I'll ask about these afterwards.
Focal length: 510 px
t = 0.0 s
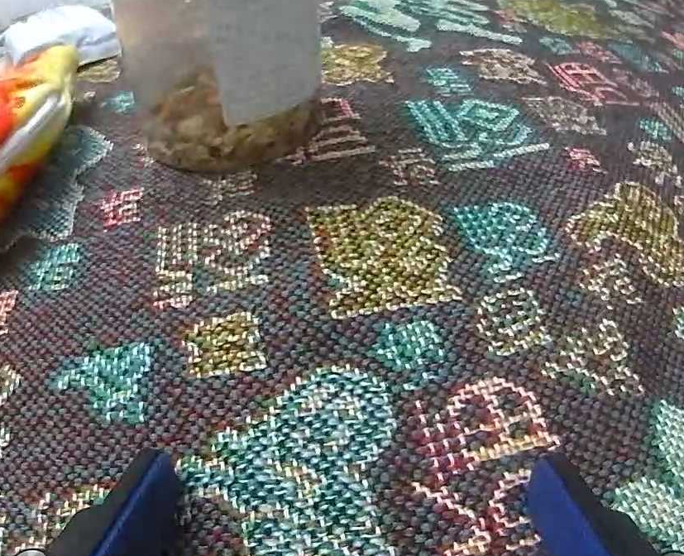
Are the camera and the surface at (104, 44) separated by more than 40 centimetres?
no

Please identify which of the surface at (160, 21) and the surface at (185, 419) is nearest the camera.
the surface at (185, 419)

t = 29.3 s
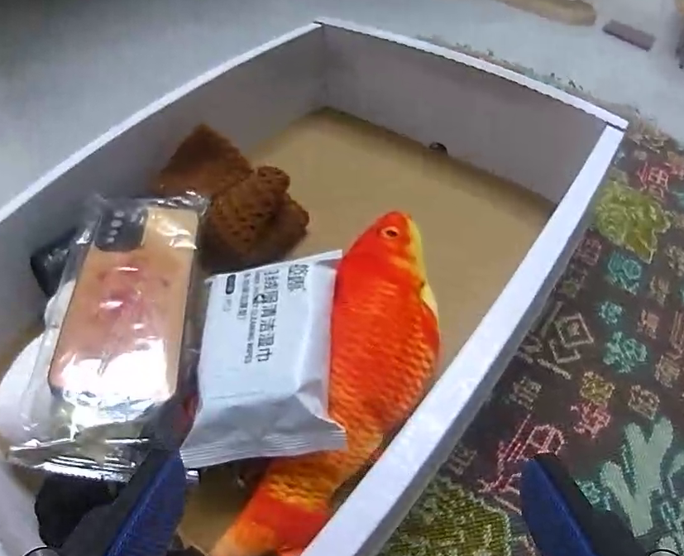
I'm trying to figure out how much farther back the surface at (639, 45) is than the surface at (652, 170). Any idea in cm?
around 160.3 centimetres

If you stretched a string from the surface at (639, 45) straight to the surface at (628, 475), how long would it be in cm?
around 260.6 centimetres

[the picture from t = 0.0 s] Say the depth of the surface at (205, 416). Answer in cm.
around 12.3 centimetres

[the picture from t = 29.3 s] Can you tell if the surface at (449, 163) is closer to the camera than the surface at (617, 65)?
yes

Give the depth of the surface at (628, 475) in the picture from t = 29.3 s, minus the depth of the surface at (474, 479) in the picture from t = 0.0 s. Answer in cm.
15.6 centimetres

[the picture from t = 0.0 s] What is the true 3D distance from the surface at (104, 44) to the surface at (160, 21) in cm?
around 16.3 centimetres

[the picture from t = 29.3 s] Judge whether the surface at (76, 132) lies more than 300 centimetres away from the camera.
no

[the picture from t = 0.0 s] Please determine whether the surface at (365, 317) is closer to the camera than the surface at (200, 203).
yes

